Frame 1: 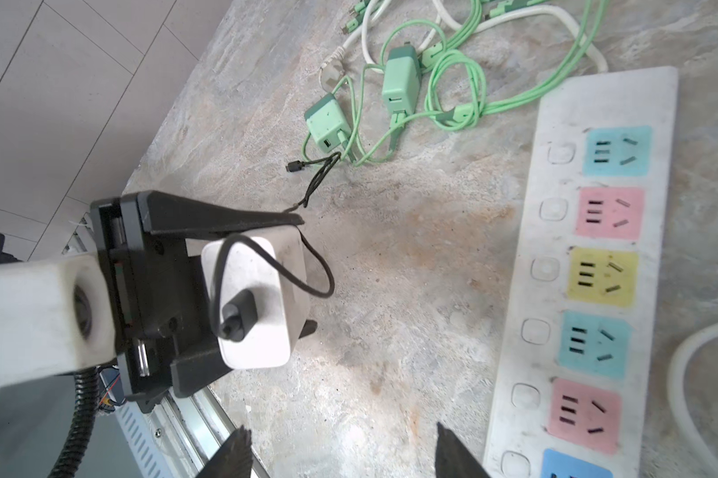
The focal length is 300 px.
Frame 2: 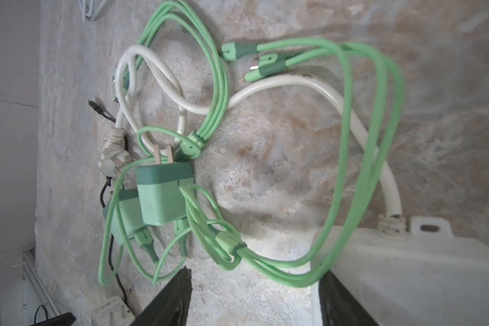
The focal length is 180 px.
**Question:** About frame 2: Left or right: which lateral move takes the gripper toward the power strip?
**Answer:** left

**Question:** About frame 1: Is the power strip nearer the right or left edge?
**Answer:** right

